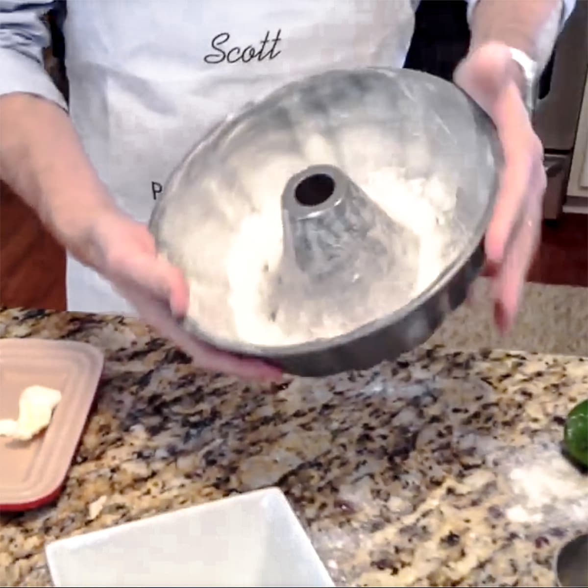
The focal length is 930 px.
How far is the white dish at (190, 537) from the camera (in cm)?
49.7
